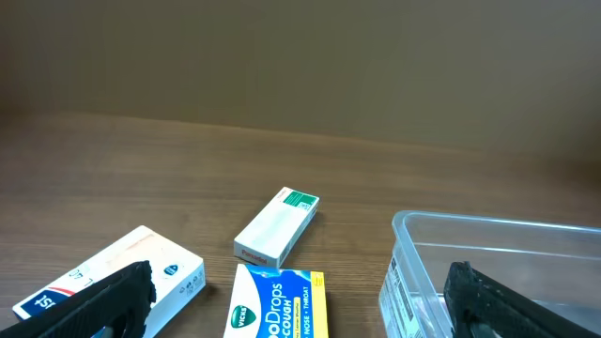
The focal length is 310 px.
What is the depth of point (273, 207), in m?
0.355
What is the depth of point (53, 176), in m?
0.396
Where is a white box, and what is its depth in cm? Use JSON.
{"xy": [264, 243], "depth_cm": 30.5}
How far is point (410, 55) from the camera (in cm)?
55.3
